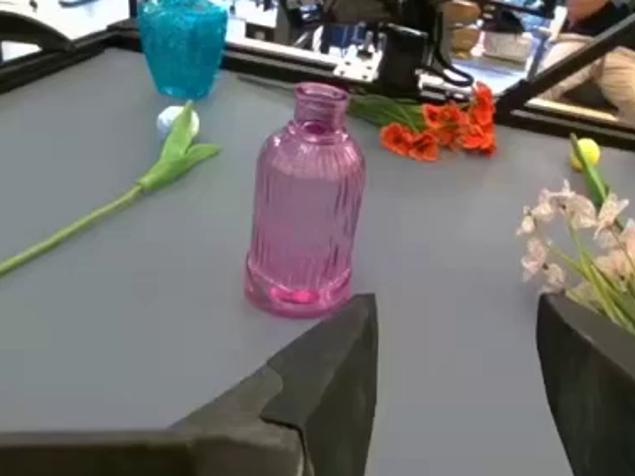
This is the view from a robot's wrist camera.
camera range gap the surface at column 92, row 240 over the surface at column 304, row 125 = 0.09 m
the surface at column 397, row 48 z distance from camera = 0.68 m
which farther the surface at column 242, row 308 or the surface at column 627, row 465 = the surface at column 242, row 308
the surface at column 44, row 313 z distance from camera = 0.32 m
